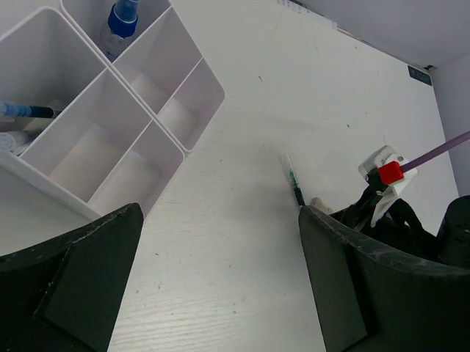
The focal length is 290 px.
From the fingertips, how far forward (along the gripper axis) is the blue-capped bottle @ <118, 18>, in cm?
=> roughly 17.5 cm
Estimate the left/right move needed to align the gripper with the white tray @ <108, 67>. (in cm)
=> 8.9 cm to the left
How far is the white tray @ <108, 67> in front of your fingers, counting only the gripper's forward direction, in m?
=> roughly 0.126 m
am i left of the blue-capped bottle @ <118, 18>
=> no
